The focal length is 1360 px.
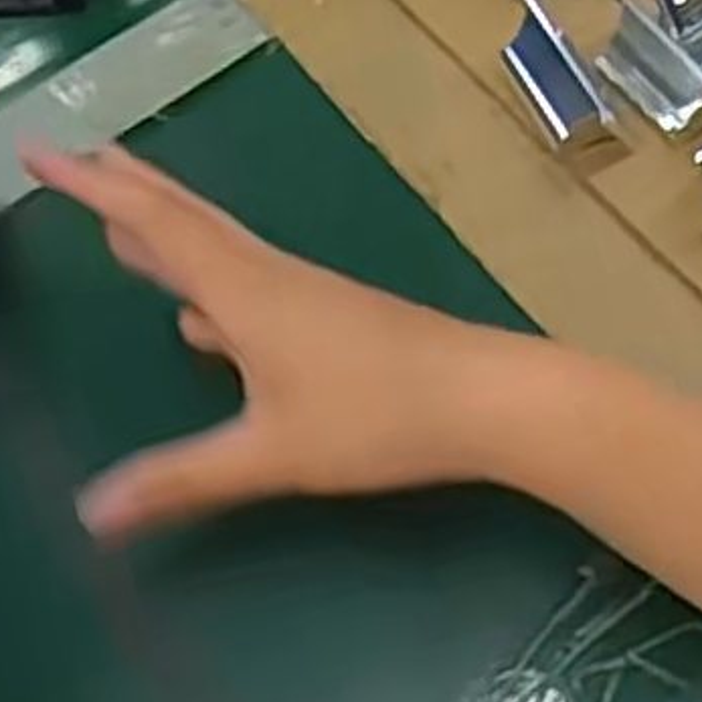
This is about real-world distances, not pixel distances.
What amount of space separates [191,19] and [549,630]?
0.28 meters

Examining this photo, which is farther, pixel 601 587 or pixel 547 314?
pixel 547 314

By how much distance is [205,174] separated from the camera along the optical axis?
0.53 m

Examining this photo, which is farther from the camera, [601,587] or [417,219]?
[417,219]

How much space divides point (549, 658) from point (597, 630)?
0.058ft

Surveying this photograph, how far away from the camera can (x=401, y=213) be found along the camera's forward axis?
0.50 meters

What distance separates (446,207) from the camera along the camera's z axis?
503 millimetres

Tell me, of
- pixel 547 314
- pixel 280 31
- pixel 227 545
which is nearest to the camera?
pixel 227 545

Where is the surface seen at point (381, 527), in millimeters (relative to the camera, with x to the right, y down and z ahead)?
(10, 56, 440)

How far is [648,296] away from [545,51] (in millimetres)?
99

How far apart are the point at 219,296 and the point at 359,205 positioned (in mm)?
128

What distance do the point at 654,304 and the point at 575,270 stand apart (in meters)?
0.03

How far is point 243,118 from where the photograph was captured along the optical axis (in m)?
0.53

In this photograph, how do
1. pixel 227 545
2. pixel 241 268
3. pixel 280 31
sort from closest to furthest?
pixel 241 268, pixel 227 545, pixel 280 31

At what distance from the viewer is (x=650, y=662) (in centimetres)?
42.2

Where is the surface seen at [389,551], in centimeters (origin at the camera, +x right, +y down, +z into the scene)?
(1.2, 6.4, 43.9)

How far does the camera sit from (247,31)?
1.778ft

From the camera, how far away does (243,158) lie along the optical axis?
1.721ft

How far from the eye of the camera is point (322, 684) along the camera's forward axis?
0.43 meters

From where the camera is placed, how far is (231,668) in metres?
0.43

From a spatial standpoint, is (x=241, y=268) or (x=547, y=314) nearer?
(x=241, y=268)

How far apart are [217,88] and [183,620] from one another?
0.21m

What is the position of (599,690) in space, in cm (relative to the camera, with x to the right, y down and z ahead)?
(7.8, 10.6, 42.4)
